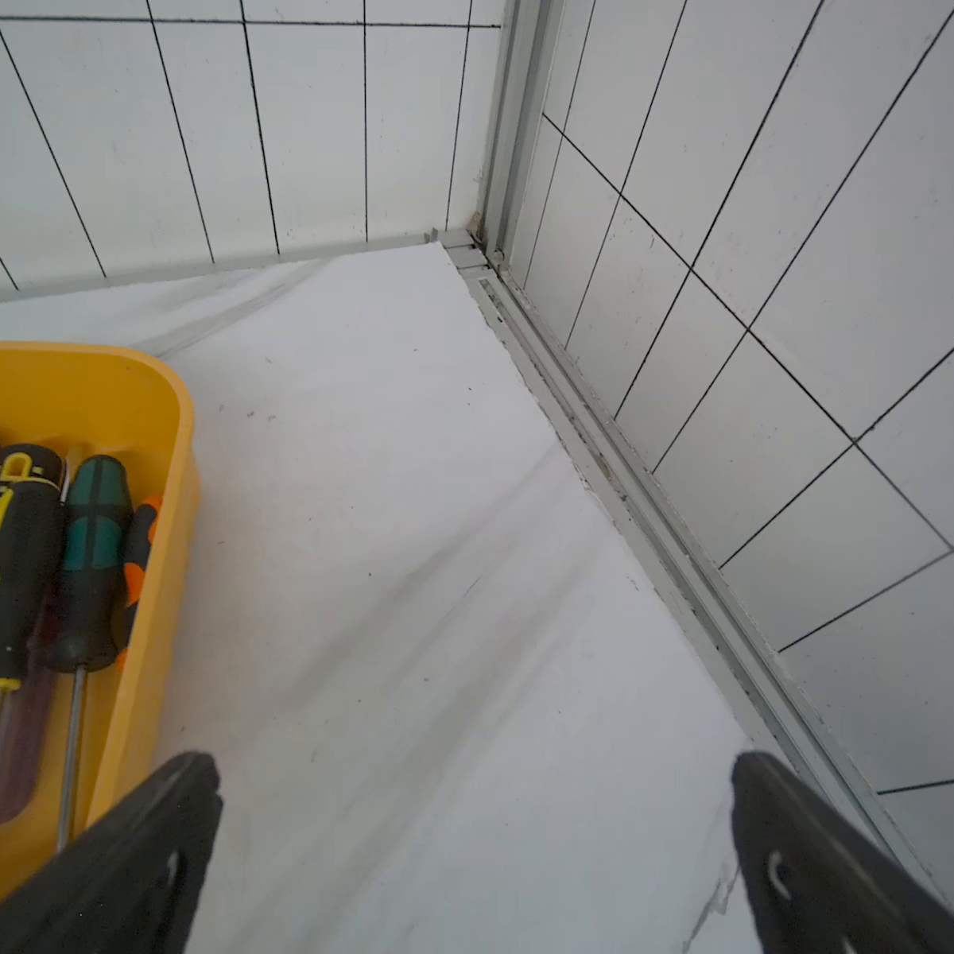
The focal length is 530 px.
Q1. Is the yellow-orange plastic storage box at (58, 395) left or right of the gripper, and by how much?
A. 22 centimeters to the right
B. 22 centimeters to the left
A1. B

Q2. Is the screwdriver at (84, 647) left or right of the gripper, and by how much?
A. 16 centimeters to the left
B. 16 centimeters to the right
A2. A

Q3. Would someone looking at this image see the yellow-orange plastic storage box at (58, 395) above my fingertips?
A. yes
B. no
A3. A

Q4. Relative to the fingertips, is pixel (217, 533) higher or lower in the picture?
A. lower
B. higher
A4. B

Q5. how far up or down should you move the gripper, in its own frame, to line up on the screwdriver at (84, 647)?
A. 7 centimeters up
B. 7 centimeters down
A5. B

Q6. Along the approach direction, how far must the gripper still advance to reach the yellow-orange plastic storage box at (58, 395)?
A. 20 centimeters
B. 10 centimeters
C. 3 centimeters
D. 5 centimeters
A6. A

